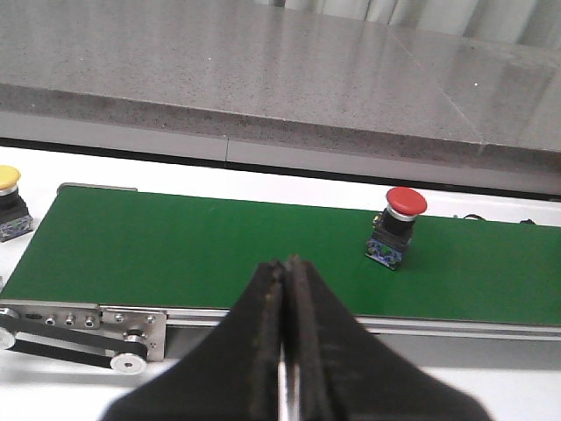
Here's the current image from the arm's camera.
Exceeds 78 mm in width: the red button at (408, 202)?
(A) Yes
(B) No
B
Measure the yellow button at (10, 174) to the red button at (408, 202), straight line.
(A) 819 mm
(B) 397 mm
B
